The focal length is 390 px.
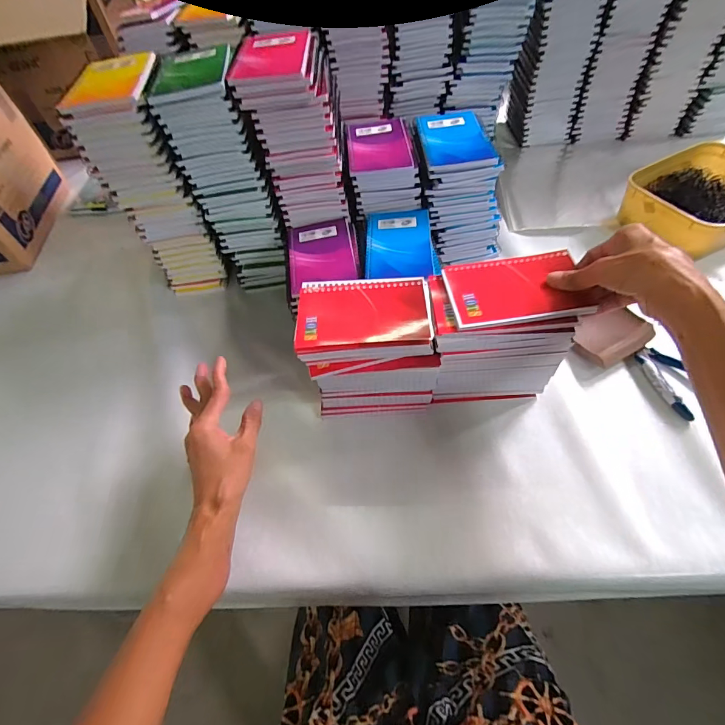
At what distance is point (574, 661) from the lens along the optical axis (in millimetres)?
1044

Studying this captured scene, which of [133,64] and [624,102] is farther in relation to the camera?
[624,102]

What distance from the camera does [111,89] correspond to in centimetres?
44.0

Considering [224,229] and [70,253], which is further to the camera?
[70,253]

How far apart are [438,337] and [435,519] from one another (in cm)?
18.6

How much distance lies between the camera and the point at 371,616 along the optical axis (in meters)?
0.55

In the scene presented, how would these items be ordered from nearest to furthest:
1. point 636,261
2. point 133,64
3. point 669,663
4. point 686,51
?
1. point 636,261
2. point 133,64
3. point 686,51
4. point 669,663

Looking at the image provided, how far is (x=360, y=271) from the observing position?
18.91 inches

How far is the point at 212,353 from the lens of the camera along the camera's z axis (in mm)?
583

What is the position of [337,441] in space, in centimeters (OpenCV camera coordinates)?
(-3.0, 9.5, 47.2)

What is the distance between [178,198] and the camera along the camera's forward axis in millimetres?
515

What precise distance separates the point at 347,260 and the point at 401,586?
365mm

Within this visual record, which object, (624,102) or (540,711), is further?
(624,102)

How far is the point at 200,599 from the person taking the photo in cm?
31.9

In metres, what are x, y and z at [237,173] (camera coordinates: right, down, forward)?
(-0.158, -0.237, 0.494)

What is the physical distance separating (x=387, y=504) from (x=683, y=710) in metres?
1.09

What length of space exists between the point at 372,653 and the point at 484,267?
1.627ft

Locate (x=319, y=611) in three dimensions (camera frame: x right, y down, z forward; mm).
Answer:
(-58, 338, 533)

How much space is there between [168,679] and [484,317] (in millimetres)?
395

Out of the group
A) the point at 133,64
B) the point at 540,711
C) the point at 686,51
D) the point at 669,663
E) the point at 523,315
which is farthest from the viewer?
the point at 669,663

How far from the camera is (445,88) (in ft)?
2.18

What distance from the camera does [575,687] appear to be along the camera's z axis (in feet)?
3.34

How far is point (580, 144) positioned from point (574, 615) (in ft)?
3.87
